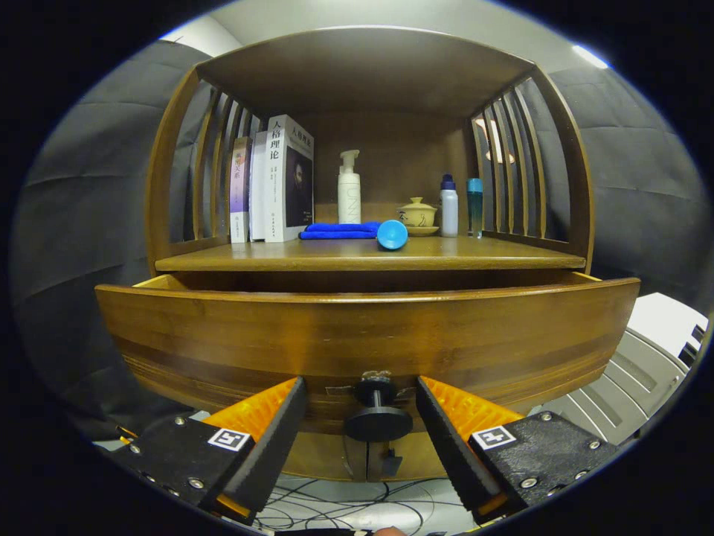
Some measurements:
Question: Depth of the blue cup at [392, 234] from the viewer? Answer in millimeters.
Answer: about 248 millimeters

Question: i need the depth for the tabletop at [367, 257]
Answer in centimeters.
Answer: about 21.2 centimeters

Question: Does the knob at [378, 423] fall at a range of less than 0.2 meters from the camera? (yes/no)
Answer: yes

